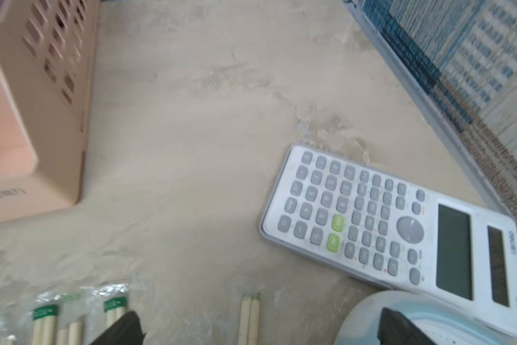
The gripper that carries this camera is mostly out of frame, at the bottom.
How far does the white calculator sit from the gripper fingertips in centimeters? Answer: 13.1 cm
